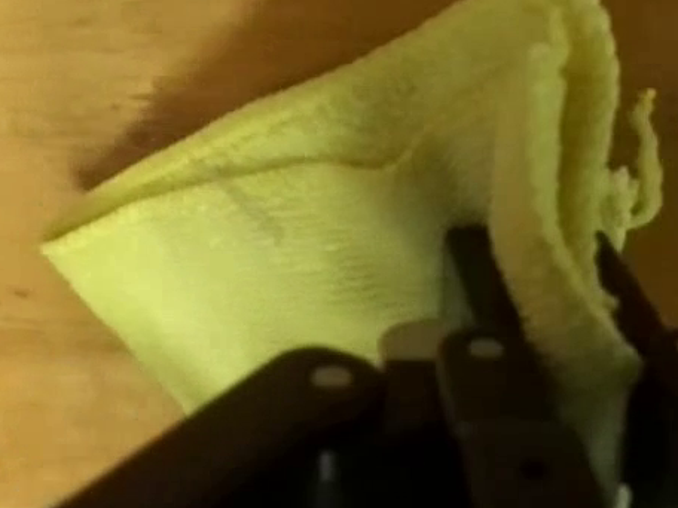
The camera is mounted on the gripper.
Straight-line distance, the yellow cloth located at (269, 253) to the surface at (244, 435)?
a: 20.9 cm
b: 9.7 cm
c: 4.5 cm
b
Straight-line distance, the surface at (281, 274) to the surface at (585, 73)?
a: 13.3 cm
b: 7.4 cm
b
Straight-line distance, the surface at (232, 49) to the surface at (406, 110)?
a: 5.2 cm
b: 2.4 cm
a
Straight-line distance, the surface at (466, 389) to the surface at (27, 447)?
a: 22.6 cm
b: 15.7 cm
a
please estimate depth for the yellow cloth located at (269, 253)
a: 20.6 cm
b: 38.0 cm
a
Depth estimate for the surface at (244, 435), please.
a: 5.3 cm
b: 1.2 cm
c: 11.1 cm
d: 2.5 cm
c
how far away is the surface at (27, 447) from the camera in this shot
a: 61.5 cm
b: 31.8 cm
b
